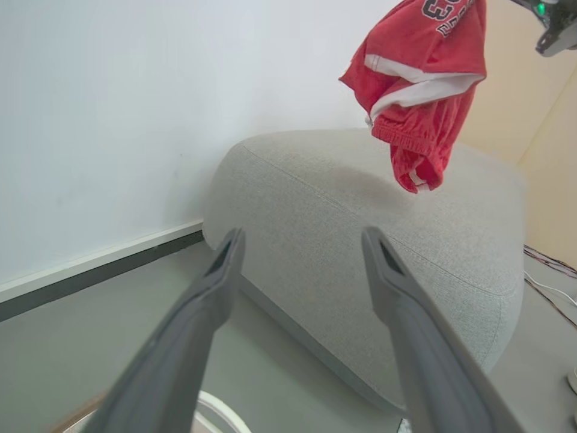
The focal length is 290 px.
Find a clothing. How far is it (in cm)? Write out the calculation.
Location: (416, 71)
Opposite edges: (353, 57), (470, 105)
Apparent size = √((470 − 353)² + (105 − 57)²) = 126 px
Actual size ≈ 14.9 cm
Distance from the camera = focal length × actual size / apparent size = 290 × 14.9 / 126 = 34.3 cm
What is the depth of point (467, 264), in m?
0.391
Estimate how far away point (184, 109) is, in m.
0.545
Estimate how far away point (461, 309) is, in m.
0.369
